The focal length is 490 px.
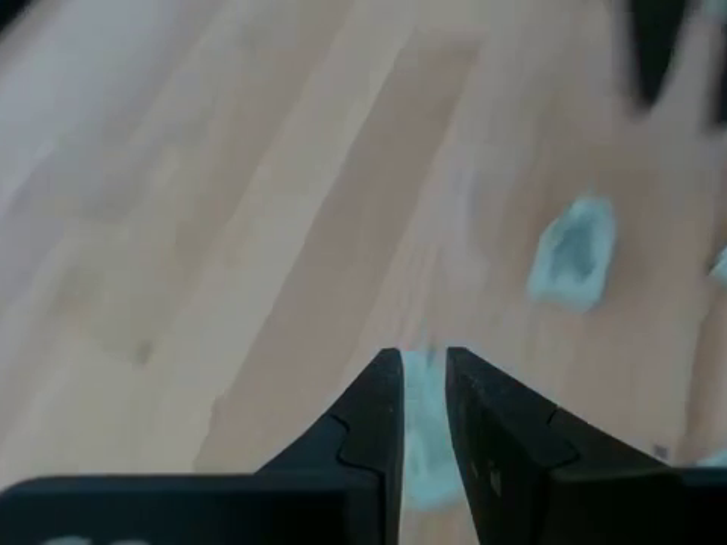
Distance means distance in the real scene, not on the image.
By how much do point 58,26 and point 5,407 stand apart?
28.5 centimetres

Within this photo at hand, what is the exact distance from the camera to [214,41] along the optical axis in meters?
0.335

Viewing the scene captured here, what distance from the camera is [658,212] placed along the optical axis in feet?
0.768

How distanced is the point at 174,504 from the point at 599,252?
0.733ft

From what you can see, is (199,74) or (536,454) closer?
(536,454)

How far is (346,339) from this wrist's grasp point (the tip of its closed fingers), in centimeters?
12.3

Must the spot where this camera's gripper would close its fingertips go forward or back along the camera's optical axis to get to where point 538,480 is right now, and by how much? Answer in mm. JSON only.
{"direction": "back", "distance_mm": 50}

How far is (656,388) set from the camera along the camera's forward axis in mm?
200

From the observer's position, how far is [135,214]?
281 mm

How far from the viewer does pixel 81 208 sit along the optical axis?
0.289m

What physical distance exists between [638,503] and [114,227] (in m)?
0.293

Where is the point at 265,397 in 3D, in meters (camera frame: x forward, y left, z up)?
(0.224, 0.044, -0.057)

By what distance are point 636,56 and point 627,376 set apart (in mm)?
128

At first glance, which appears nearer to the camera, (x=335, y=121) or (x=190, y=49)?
(x=335, y=121)

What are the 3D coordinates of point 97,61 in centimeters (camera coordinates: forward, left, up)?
(34.4, 18.5, 14.7)

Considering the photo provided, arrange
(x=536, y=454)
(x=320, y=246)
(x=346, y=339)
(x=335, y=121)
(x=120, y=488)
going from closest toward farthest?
1. (x=120, y=488)
2. (x=536, y=454)
3. (x=346, y=339)
4. (x=320, y=246)
5. (x=335, y=121)

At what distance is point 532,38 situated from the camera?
0.294 metres

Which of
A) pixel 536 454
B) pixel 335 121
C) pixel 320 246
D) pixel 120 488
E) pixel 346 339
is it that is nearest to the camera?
pixel 120 488

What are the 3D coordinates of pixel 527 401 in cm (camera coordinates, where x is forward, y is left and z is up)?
(7.7, -2.6, -2.1)

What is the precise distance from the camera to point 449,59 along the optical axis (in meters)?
0.297

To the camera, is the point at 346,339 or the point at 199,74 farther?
the point at 199,74

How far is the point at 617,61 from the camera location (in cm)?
27.8

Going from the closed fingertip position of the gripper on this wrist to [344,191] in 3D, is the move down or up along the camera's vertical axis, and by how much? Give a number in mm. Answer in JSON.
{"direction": "up", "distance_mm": 64}

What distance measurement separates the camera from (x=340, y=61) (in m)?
0.310

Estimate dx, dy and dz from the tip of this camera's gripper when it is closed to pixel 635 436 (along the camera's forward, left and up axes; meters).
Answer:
(0.085, -0.097, -0.046)

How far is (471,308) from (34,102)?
0.322 meters

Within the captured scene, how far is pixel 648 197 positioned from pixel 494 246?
80 mm
